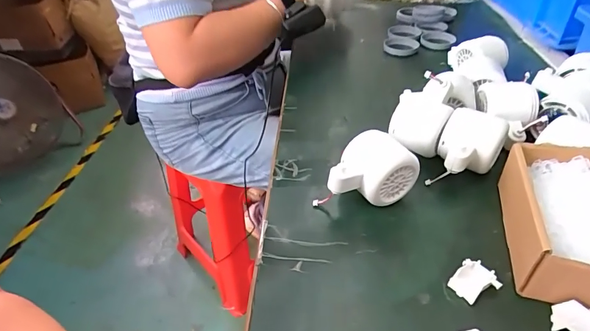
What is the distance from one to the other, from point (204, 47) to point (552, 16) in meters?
0.571

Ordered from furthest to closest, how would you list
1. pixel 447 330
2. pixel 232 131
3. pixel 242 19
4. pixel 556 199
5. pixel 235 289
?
pixel 235 289
pixel 232 131
pixel 242 19
pixel 556 199
pixel 447 330

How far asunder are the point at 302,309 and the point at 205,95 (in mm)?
521

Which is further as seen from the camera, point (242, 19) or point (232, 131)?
point (232, 131)

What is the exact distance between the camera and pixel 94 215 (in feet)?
4.514

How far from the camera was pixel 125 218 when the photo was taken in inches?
55.87

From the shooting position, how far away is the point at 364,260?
310 millimetres

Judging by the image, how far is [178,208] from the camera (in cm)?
109.8

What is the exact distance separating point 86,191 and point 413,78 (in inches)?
53.61

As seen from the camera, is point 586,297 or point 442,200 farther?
point 442,200

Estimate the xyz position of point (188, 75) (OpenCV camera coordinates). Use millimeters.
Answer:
(-153, -130, 535)

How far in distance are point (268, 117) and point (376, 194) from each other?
446 mm

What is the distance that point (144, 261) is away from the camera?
3.945 ft

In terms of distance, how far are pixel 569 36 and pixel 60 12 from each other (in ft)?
6.504

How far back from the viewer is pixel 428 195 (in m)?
0.384

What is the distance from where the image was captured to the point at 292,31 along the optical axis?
567 mm

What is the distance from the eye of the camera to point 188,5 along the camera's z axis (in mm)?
504

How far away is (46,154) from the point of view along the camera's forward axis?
151.6 centimetres

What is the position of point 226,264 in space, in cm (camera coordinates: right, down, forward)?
(-18.5, 26.9, 100.8)

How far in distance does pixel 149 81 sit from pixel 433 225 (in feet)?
1.865

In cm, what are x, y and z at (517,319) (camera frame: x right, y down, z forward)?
(16.2, 11.2, 27.3)

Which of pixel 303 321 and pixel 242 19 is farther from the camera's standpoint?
pixel 242 19

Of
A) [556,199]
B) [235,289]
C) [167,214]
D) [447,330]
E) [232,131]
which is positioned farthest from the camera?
[167,214]
